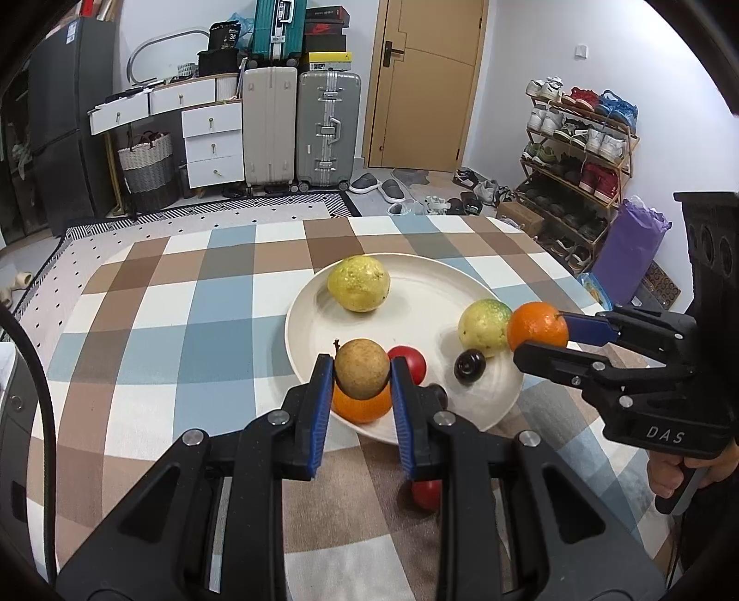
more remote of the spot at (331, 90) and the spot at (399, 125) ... The spot at (399, 125)
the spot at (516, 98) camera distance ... 168cm
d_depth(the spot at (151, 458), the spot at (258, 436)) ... 7cm
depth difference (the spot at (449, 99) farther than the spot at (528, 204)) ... 42cm
